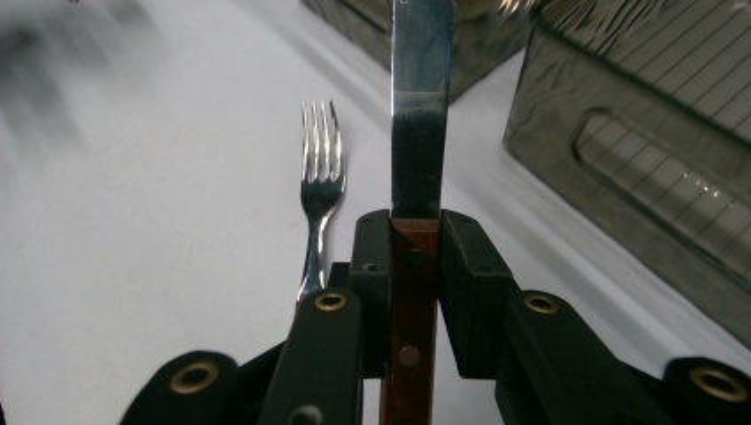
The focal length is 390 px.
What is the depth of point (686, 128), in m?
0.107
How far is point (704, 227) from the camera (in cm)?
12.4
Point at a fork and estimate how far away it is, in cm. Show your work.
Pixel: (325, 176)
Endpoints: (302, 201), (339, 202)
Apparent span = sqrt((339 - 302)**2 + (202 - 201)**2) = 37 px
True span ~ 2.0 cm
Distance = focal length * true span / apparent span = 390 * 2.0 / 37 = 21.1 cm
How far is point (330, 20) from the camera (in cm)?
24.9
